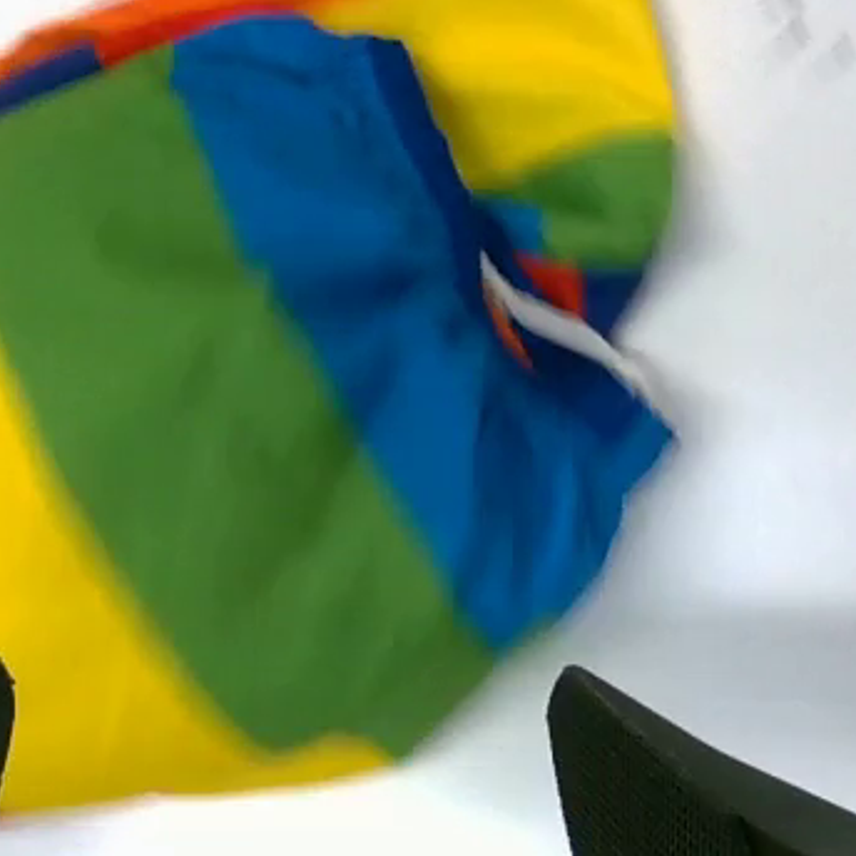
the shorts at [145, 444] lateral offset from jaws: 4 cm left
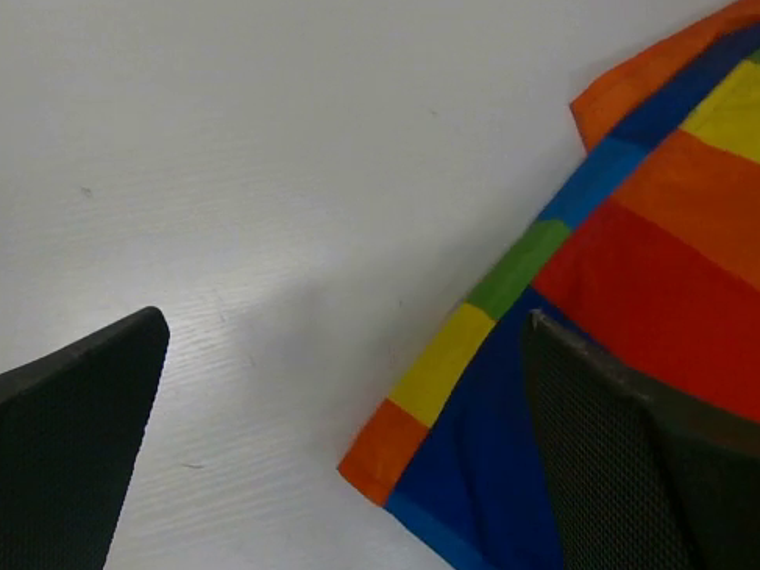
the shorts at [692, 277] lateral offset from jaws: 18 cm right
